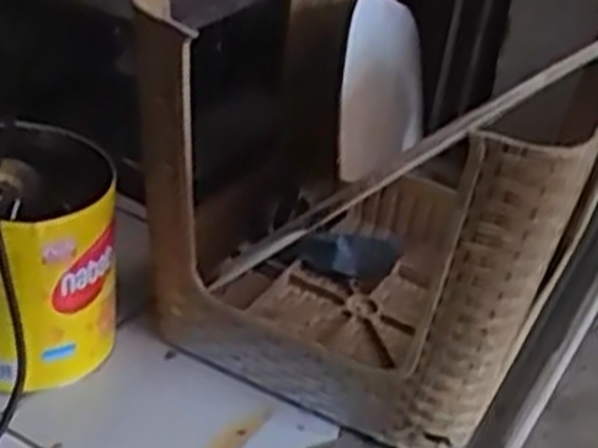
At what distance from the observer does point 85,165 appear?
31.05 inches

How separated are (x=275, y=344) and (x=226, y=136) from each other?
0.274 meters

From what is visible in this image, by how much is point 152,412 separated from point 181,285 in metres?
0.103

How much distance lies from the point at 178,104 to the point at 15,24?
1.251 feet

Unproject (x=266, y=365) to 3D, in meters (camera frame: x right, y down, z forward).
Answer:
(-0.026, 0.113, 0.804)

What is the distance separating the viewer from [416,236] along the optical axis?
104.5 centimetres

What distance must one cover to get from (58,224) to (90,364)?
134 millimetres

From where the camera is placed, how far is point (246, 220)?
101.3 cm

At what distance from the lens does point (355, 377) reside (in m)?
0.758

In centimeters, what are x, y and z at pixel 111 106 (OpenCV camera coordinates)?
(-17.7, -10.9, 96.7)

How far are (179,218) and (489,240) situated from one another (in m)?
0.239

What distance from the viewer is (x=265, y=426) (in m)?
0.789

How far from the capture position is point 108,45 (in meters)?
0.926

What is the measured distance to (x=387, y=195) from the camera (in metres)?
1.030

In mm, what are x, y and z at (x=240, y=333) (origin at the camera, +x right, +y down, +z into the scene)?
(-46, 87, 795)

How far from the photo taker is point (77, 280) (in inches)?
29.48

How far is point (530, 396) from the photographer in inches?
17.75

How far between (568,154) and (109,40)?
0.471 m
